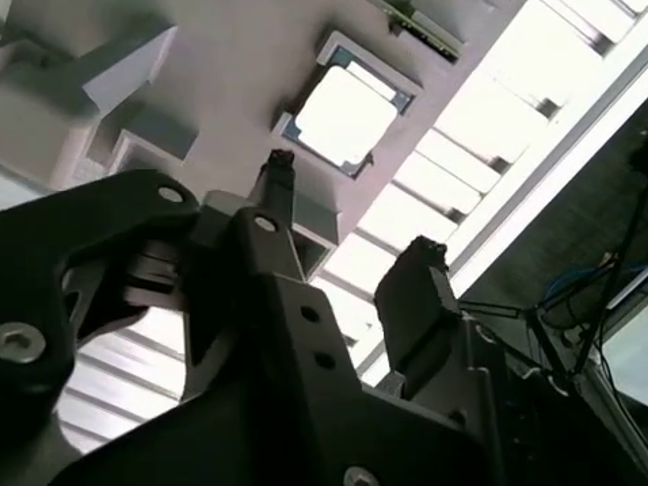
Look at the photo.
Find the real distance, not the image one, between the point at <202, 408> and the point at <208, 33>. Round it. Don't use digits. Twenty-five centimetres
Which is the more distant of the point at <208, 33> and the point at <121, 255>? The point at <208, 33>
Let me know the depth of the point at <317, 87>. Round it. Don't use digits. Twenty-eight centimetres
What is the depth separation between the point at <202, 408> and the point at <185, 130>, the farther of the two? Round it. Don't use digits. Twenty-three centimetres
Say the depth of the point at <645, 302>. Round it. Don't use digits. One hundred twenty-six centimetres
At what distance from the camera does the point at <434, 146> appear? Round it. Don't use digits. Thirty-two centimetres
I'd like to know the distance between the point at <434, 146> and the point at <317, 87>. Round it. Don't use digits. Eight centimetres
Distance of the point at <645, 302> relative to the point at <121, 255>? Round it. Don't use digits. One hundred forty centimetres
